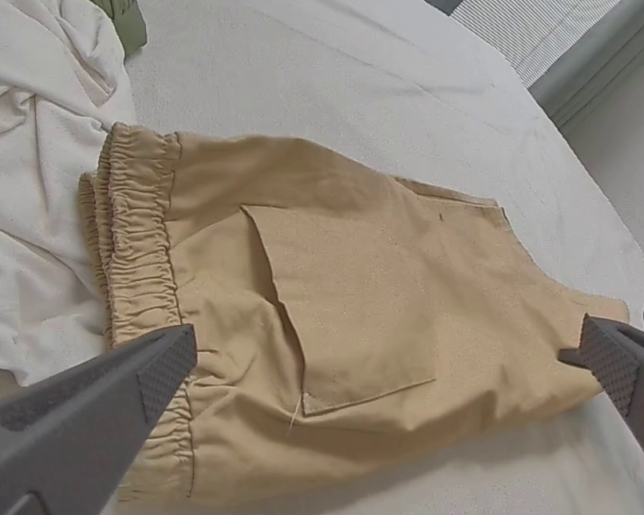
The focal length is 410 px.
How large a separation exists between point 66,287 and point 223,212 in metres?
0.081

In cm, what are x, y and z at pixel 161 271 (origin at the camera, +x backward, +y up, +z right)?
(-16.8, -0.8, -6.5)

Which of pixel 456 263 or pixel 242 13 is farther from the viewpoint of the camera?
pixel 242 13

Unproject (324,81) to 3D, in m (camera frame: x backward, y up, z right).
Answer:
(-0.444, 0.201, 0.000)

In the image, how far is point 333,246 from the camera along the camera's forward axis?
0.243m

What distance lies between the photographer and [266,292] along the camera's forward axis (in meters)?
0.196

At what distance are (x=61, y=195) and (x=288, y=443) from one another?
0.150 meters

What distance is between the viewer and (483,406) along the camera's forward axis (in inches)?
10.08

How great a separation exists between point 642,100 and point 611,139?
24.4 centimetres

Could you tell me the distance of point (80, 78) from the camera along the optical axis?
217 mm

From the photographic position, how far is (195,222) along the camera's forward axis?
192mm

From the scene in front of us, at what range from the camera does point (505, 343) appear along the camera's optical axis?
1.012 ft

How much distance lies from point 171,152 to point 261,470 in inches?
5.39

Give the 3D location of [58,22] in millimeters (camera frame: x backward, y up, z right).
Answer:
(-214, 135, -176)

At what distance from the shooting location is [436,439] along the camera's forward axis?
0.794 ft

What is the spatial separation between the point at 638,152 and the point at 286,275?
201.4 centimetres

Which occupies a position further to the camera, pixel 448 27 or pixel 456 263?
pixel 448 27

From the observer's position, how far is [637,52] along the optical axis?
1.358 metres

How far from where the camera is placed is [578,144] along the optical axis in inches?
68.21

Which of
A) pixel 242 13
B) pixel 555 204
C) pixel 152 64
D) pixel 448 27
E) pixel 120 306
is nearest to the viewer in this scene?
pixel 120 306

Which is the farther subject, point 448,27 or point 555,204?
point 448,27

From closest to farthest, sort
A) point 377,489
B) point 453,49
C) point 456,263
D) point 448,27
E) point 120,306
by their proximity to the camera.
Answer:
1. point 120,306
2. point 377,489
3. point 456,263
4. point 453,49
5. point 448,27

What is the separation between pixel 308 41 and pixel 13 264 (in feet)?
1.407
